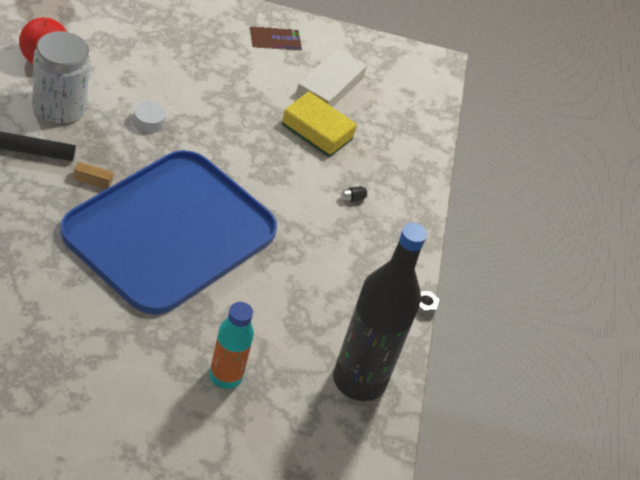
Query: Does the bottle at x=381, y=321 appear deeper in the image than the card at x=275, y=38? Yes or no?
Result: No.
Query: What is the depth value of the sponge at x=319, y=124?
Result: 2.01 meters.
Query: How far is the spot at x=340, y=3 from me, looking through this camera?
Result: 3.47 meters.
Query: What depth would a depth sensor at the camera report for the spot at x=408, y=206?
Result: 1.98 meters.
